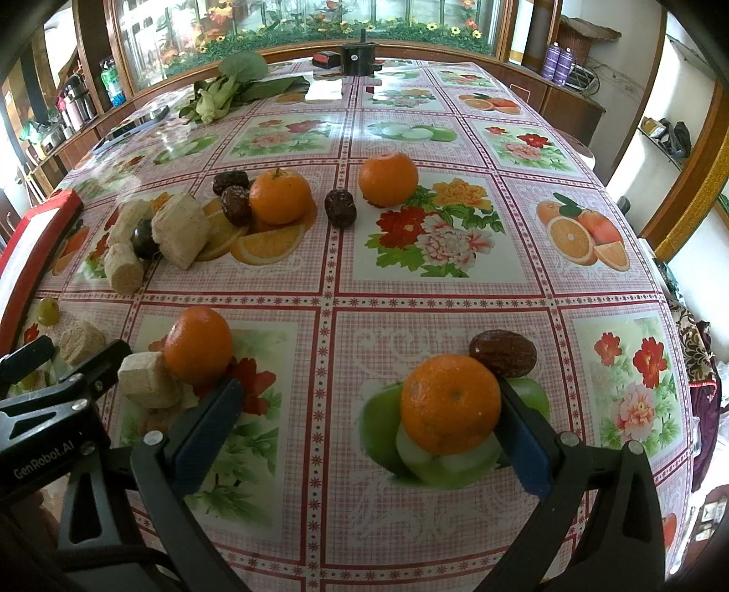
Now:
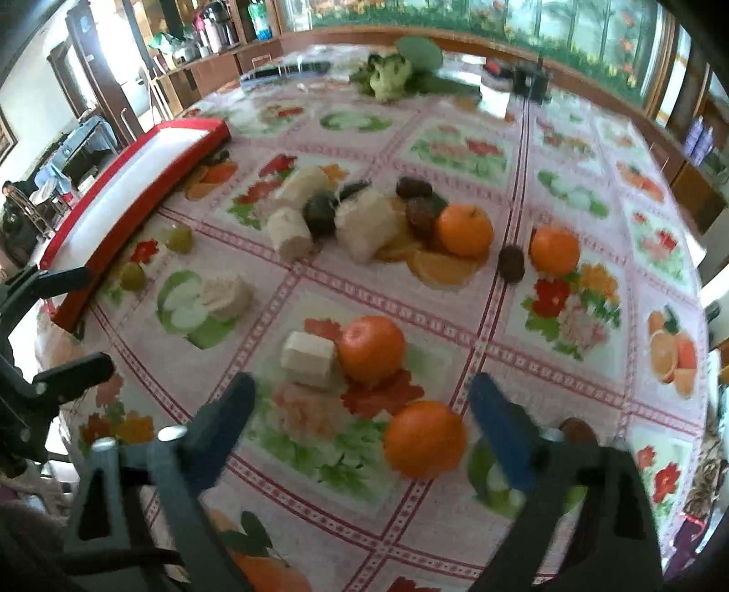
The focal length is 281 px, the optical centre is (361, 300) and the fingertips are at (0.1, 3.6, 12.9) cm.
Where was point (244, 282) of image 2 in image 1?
[93, 327]
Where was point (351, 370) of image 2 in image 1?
[178, 373]
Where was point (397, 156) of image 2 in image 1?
[219, 162]
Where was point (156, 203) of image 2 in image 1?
[31, 289]
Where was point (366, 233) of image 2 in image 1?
[177, 236]
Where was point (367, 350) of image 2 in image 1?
[180, 344]
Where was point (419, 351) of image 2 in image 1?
[256, 333]
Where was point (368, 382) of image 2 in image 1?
[210, 384]
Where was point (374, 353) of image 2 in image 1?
[188, 346]
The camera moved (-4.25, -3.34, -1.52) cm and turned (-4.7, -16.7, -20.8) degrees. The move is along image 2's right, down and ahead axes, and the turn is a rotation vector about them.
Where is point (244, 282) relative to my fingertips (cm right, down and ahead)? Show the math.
Match in image 1: (93, 327)
Lens distortion: too large to triangulate
Estimated depth ≈ 16.1 cm
Right of the camera ≈ -7.1 cm
Down from the camera ≈ -1.1 cm
Offset = (right, down, depth) − fingertips = (-7.1, -1.1, 16.1) − (0.1, 3.6, 12.9) = (-7.2, -4.7, 3.2) cm
Between the fingers? no
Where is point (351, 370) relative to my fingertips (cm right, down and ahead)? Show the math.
Match in image 1: (178, 373)
Lens distortion: too large to triangulate
Estimated depth ≈ 12.4 cm
Right of the camera = (x − centre x) × depth / focal length = (351 − 361) × 12.4 / 281 = -0.4 cm
Down from the camera = (y − centre y) × depth / focal length = (370 − 300) × 12.4 / 281 = 3.1 cm
Offset = (right, down, depth) − fingertips = (-0.4, 3.1, 12.4) − (0.1, 3.6, 12.9) = (-0.5, -0.5, -0.5) cm
Between the fingers? yes
